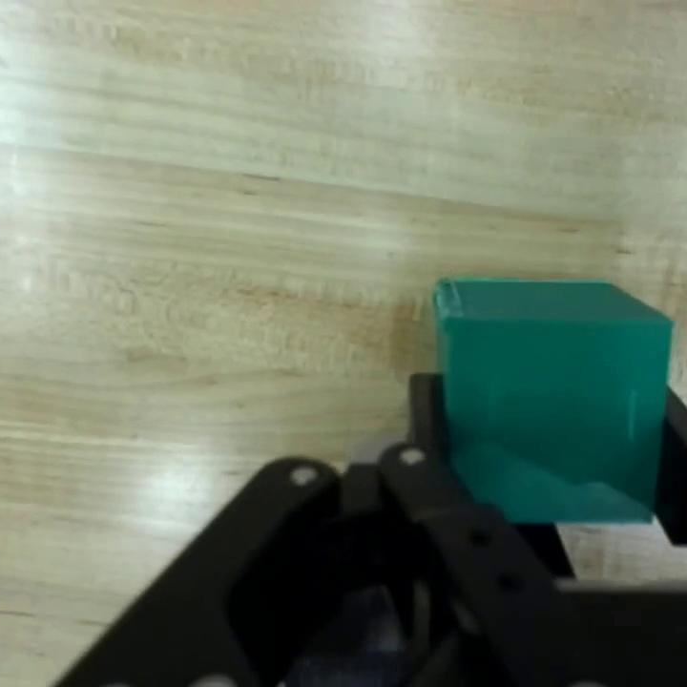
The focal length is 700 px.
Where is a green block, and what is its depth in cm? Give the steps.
Location: (556, 400)
Endpoints: (444, 399), (664, 405)
Apparent size = sqrt((664 - 444)^2 + (405 - 399)^2) = 220 px
Real size: about 4.5 cm
Distance from the camera = focal length * real size / apparent size = 700 * 4.5 / 220 = 14.3 cm
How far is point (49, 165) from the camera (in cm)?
18.8
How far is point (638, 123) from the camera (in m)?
0.181
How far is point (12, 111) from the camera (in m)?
0.184
